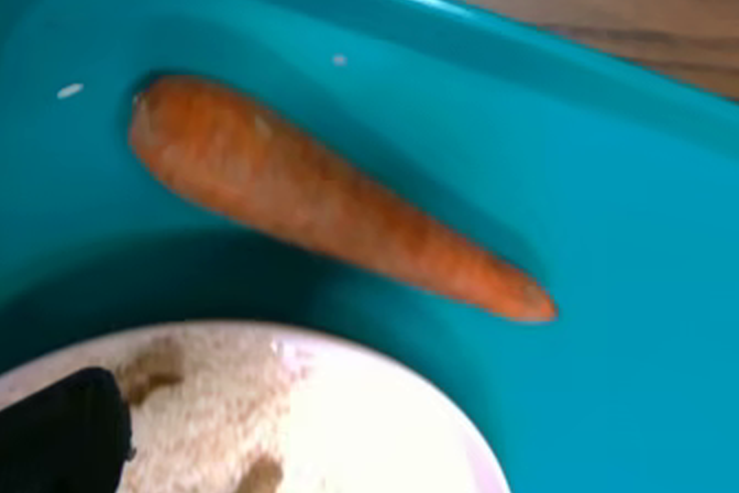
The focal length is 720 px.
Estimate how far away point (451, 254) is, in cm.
19.4
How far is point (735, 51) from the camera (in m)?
0.23
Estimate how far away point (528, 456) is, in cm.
23.9
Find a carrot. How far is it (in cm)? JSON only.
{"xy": [229, 155], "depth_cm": 16.3}
